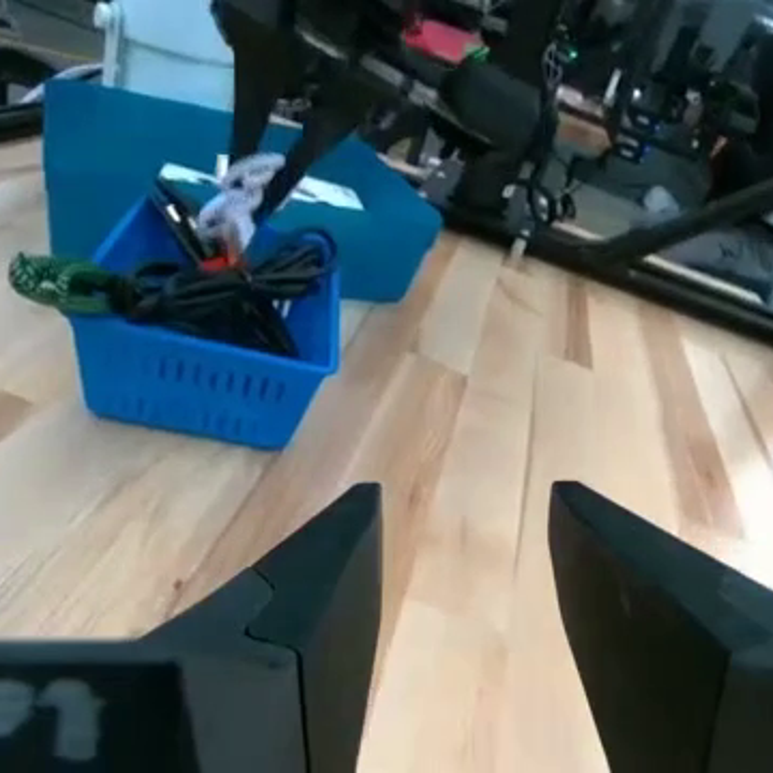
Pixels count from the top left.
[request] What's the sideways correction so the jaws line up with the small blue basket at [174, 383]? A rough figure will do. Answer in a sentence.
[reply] The side offset from the fingertips to the small blue basket at [174, 383] works out to 111mm to the left.
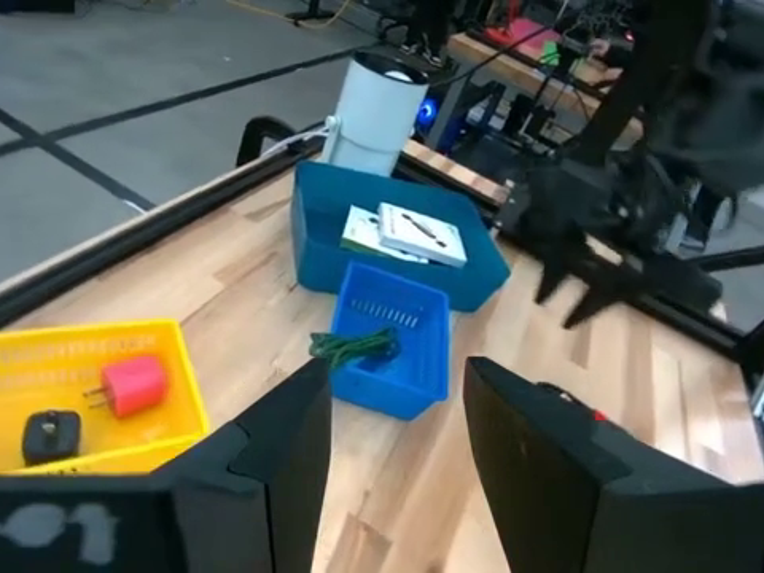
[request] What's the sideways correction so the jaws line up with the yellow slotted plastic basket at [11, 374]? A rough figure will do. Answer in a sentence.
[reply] The side offset from the fingertips to the yellow slotted plastic basket at [11, 374] works out to 260mm to the left.
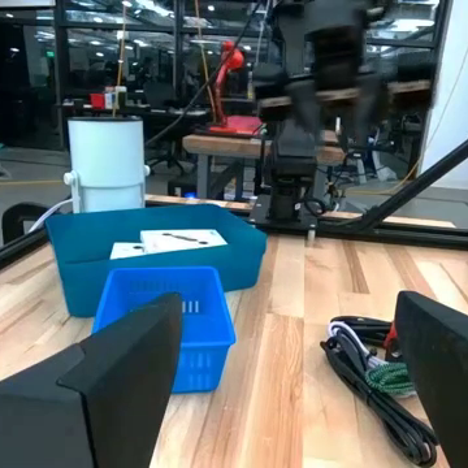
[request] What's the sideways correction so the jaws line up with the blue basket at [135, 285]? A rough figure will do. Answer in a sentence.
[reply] The side offset from the fingertips to the blue basket at [135, 285] works out to 140mm to the left.
